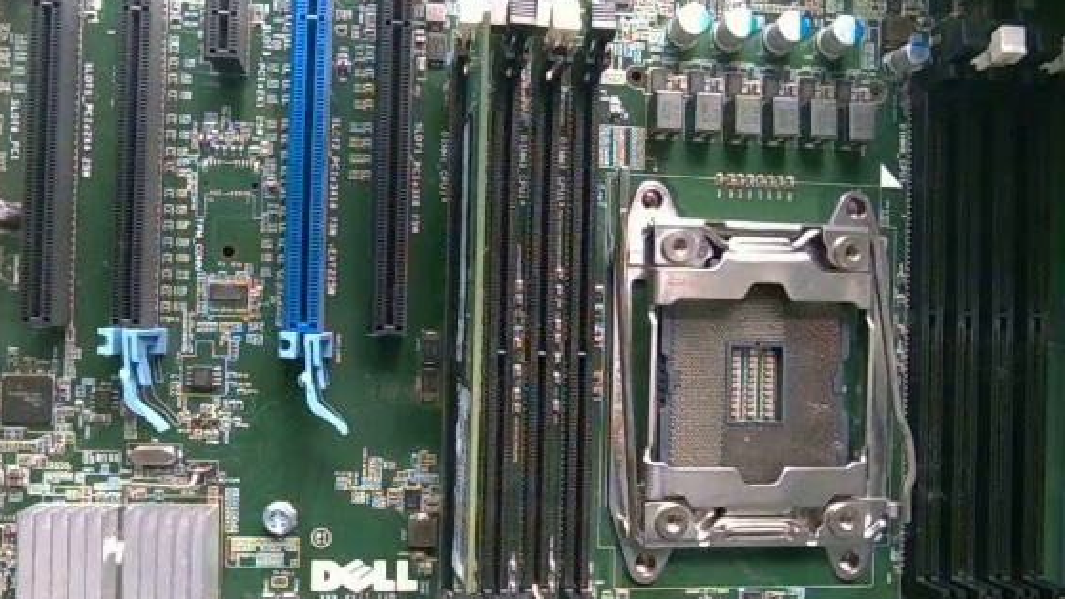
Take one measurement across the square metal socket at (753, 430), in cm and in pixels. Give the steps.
Real span ≈ 8.3 cm
Edge pixels: (752, 225), (755, 547)
Apparent span = √((755 − 752)² + (547 − 225)²) = 322 px
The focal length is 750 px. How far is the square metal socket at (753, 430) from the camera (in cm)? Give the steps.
Distance = focal length × real span ÷ apparent span = 750 × 8.3 ÷ 322 = 19.3 cm
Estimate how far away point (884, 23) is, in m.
0.202
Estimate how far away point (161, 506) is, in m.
0.182
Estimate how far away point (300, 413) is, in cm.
18.8
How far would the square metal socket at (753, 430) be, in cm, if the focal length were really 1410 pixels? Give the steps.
Distance = focal length × real span ÷ apparent span = 1410 × 8.3 ÷ 322 = 36.3 cm
